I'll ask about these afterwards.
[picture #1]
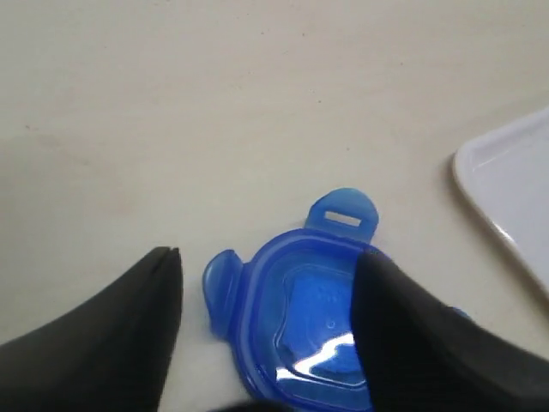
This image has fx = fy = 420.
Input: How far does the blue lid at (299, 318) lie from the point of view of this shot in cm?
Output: About 18 cm from the camera.
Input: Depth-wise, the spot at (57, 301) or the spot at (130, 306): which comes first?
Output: The spot at (130, 306), by the look of it.
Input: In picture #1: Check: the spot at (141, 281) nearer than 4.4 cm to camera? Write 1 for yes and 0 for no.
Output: 0
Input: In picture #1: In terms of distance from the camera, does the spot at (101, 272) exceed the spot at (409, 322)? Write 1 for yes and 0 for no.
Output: 1
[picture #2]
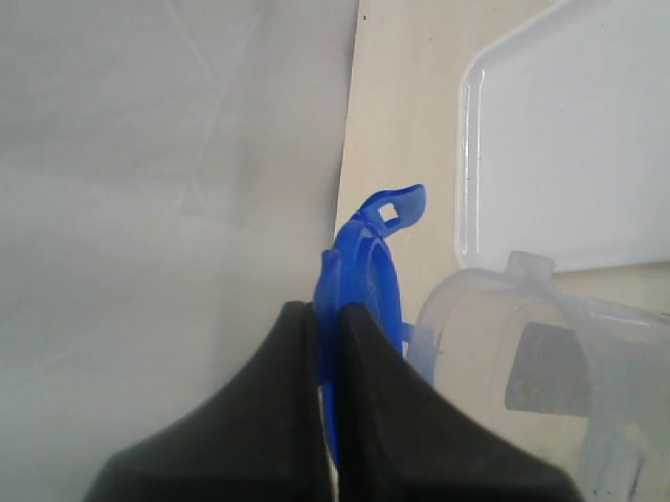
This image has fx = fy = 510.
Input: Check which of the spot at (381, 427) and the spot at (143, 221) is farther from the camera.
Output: It's the spot at (143, 221).
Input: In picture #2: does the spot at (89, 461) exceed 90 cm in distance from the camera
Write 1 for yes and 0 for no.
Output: 0
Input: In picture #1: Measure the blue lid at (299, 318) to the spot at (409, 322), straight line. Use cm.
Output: Around 10 cm, point to point.
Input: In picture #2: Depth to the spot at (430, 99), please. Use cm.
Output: 50 cm from the camera.
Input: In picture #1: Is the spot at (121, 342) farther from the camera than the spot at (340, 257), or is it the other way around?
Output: Probably the spot at (340, 257).
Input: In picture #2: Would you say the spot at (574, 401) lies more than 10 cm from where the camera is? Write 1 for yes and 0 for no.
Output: 1
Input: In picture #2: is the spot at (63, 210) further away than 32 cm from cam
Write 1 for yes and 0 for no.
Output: 1
